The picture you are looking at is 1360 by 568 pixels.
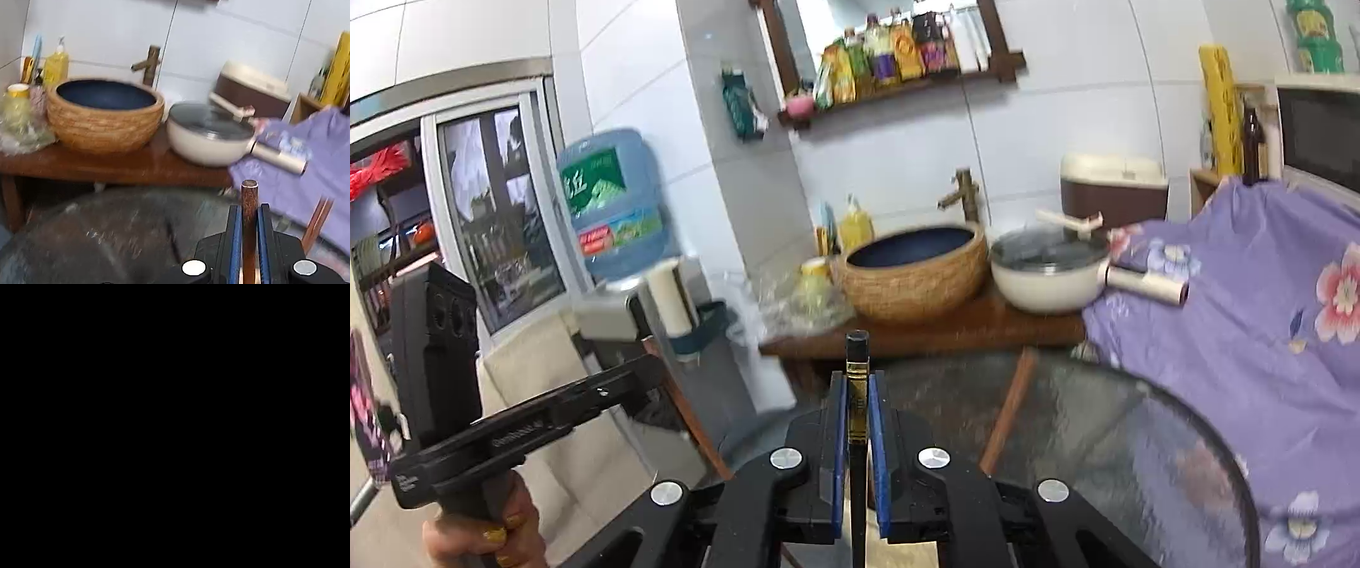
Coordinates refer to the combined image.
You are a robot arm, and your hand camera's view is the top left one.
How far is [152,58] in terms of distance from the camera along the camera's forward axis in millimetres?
1024

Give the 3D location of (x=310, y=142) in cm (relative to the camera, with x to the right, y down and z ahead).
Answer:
(50.4, 0.4, 98.1)

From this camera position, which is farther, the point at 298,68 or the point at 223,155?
the point at 298,68

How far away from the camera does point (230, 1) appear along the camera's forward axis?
106.2 centimetres

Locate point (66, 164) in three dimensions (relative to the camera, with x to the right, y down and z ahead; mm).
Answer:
(-302, 60, 747)

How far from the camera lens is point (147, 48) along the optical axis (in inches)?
43.13

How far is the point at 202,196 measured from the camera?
742 millimetres

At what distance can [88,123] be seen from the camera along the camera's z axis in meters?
0.735

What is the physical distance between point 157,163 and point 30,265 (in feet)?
1.591

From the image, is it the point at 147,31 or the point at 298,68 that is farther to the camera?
the point at 298,68

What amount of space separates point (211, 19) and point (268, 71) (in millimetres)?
361

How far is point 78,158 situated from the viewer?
784 millimetres

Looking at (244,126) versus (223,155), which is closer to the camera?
(223,155)

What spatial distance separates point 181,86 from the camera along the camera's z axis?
119.1cm

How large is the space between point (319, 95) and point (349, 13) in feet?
1.576

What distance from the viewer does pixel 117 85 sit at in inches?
40.88

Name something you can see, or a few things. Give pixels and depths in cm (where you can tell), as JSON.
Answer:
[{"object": "white pot", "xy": [205, 138], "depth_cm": 80.4}, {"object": "round glass table", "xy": [88, 245]}, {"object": "brown wooden chopstick", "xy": [249, 245], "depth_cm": 11.4}, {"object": "wooden counter", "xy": [88, 161], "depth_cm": 78.3}, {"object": "woven basin", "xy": [106, 119], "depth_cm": 73.7}]

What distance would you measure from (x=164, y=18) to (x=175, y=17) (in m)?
0.047
